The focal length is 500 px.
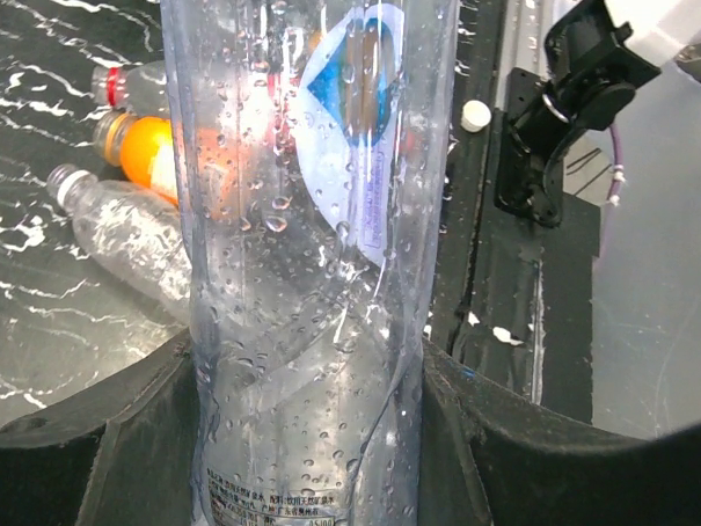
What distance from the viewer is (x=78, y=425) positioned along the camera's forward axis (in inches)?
2.74

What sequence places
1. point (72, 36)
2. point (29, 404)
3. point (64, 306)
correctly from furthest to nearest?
point (72, 36) → point (64, 306) → point (29, 404)

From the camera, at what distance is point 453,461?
3.25 inches

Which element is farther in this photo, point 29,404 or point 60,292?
point 60,292

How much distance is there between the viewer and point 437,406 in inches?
3.61

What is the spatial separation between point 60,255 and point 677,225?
607mm

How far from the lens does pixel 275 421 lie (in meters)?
0.093

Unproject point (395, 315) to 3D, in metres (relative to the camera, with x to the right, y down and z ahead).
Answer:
(0.009, 0.011, 0.101)

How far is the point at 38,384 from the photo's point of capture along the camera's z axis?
31.1 cm

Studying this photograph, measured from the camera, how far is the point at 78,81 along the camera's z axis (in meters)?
0.418

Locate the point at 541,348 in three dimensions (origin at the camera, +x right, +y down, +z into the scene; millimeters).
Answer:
(164, 74, 444)

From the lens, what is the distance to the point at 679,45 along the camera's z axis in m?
0.401

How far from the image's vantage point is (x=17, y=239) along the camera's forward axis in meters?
0.346

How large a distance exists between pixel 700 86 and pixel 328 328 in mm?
808

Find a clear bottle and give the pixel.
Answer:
(302,220)

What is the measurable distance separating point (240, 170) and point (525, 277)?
0.434 m

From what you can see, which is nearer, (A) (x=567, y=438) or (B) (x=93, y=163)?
(A) (x=567, y=438)

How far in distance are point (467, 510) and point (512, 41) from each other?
2.152 ft
